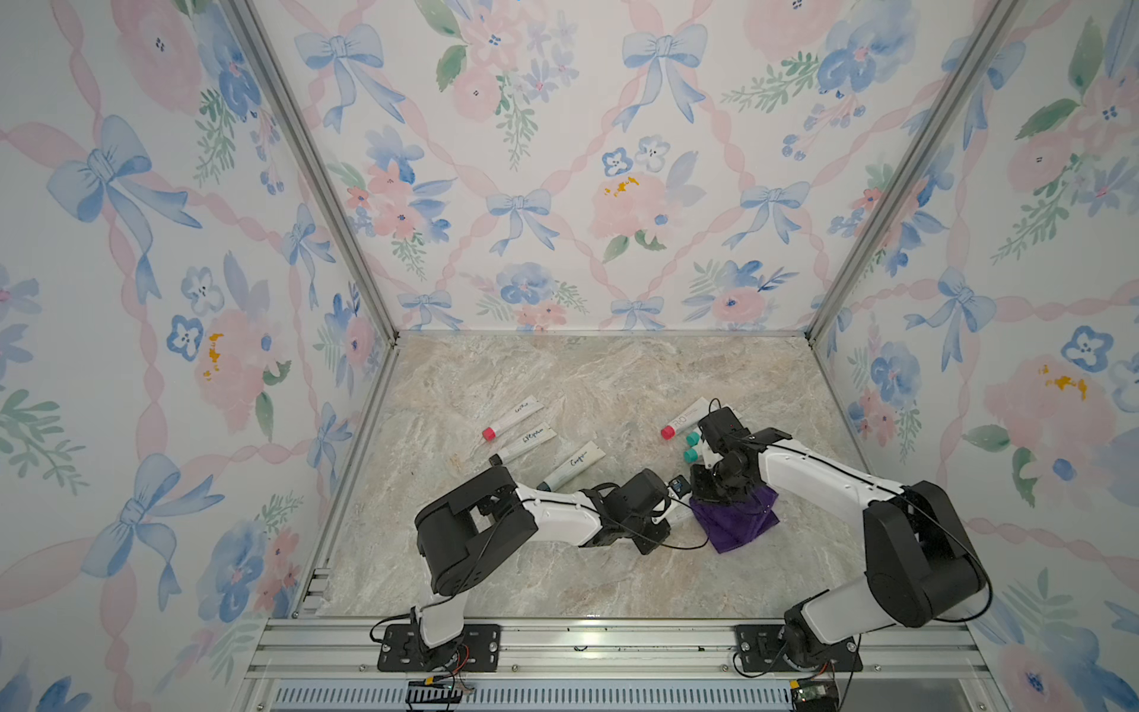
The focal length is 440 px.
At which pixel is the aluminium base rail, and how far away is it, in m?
(695, 658), 0.756 m
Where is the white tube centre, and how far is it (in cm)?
(590, 454), 98.9 cm
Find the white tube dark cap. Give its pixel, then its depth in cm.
(536, 436), 101.3 cm
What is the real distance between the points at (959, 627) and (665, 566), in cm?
52.8
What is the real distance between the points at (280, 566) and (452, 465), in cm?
35.3
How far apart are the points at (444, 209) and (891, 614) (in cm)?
103.0
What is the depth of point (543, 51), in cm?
76.6
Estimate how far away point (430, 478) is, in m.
0.962
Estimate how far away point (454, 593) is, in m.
0.502
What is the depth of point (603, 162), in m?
0.910
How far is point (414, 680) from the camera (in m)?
0.727
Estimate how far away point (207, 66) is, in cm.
64.9
